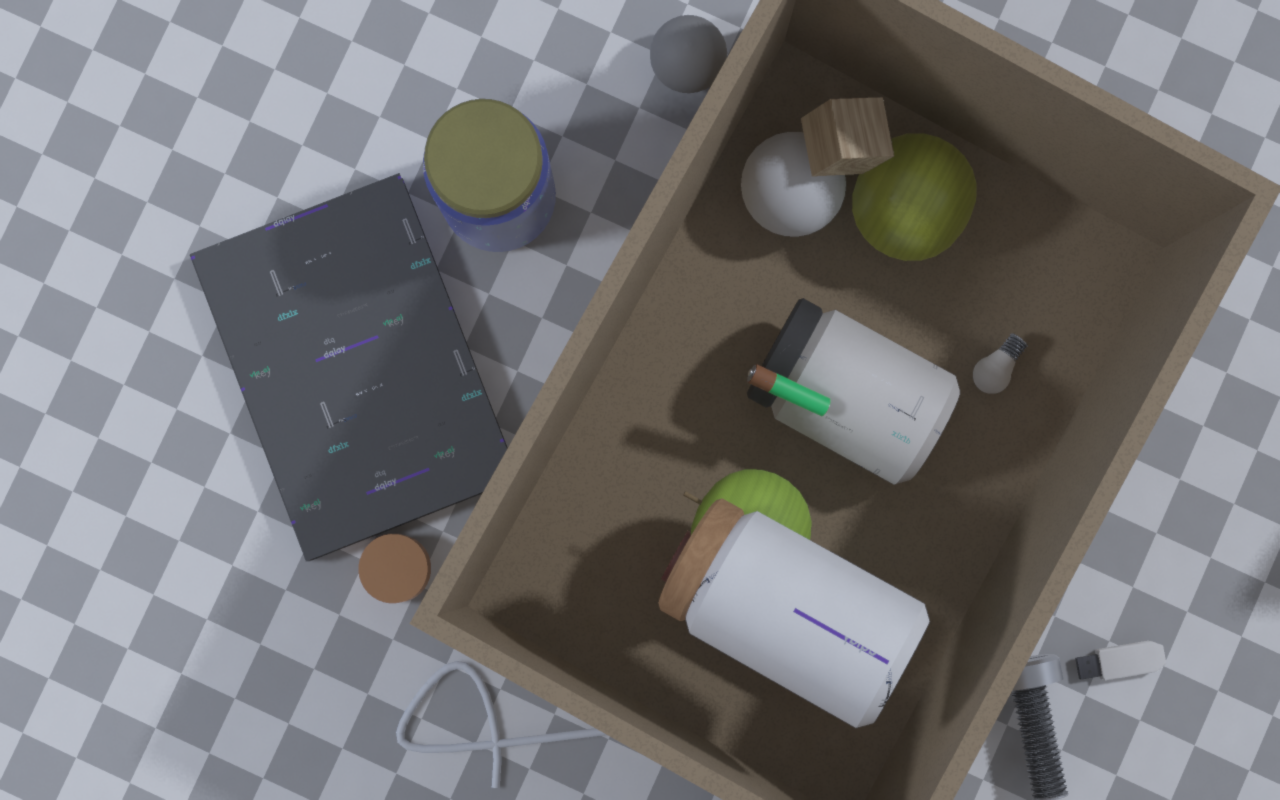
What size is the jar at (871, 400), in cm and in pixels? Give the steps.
True size ≈ 9.8 cm
Edge pixels: (772, 346), (938, 437)
Apparent size = √((938 - 772)² + (437 - 346)²) = 189 px
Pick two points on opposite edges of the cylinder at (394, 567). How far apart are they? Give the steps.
True size ≈ 3.7 cm
Edge pixels: (394, 534), (394, 602)
Apparent size = 602 - 534 = 68 px
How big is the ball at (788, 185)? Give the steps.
True size ≈ 5.5 cm
Edge pixels: (754, 150), (826, 224)
Apparent size = √((826 - 754)² + (224 - 150)²) = 103 px
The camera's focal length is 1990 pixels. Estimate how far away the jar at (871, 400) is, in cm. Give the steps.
Distance from the camera = focal length · true size / apparent size = 1990 · 9.8 / 189 = 103.2 cm
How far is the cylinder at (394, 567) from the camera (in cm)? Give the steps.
Distance from the camera = focal length · true size / apparent size = 1990 · 3.7 / 68 = 108.3 cm
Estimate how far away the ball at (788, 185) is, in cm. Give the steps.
Distance from the camera = focal length · true size / apparent size = 1990 · 5.5 / 103 = 106.3 cm
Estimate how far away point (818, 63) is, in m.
1.119
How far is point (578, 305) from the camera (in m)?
1.111
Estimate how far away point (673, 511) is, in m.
1.100
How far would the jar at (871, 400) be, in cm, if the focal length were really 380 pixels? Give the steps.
Distance from the camera = focal length · true size / apparent size = 380 · 9.8 / 189 = 19.7 cm
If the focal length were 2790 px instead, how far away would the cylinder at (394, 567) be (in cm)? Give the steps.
Distance from the camera = focal length · true size / apparent size = 2790 · 3.7 / 68 = 151.8 cm
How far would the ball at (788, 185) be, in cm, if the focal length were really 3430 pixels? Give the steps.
Distance from the camera = focal length · true size / apparent size = 3430 · 5.5 / 103 = 183.2 cm
